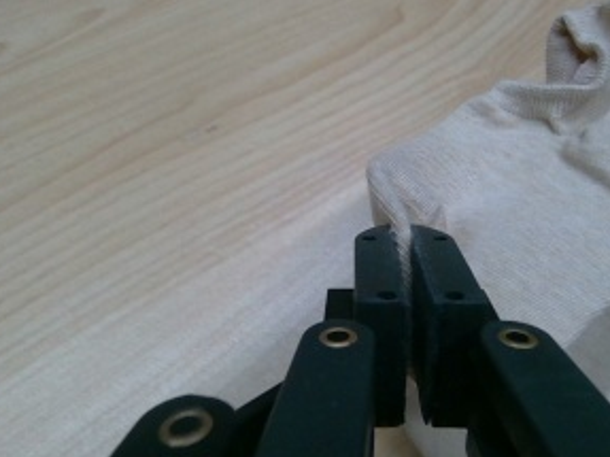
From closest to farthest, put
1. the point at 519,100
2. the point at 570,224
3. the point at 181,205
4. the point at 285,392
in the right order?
the point at 285,392, the point at 570,224, the point at 519,100, the point at 181,205

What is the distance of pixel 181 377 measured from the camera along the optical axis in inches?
5.72

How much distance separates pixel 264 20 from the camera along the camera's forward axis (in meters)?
0.256

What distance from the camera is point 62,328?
0.515 ft

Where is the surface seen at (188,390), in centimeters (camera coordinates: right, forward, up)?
(-3.5, 14.3, -4.9)

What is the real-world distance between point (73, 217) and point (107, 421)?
80mm

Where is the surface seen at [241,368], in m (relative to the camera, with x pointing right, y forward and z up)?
(-0.019, 0.146, -0.044)

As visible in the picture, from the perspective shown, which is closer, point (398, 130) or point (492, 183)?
point (492, 183)

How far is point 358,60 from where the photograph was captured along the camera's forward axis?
0.234 m

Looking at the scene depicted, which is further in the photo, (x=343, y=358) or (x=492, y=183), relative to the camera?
(x=492, y=183)

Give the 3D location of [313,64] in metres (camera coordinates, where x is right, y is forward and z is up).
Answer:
(0.005, 0.232, 0.081)

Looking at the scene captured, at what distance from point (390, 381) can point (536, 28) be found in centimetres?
24.9

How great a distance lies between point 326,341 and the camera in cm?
7.2

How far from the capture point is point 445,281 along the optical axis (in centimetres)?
8.1

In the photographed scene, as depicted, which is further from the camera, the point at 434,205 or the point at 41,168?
the point at 41,168

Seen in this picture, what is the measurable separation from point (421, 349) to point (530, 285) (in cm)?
3.8

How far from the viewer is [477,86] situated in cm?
22.0

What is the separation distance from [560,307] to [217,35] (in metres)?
0.218

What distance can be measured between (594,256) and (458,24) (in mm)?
191

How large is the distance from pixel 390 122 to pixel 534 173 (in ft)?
0.272

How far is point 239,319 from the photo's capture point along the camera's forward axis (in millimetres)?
156

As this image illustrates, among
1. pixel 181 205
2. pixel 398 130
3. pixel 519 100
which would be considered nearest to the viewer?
pixel 519 100

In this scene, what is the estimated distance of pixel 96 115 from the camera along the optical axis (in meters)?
0.215
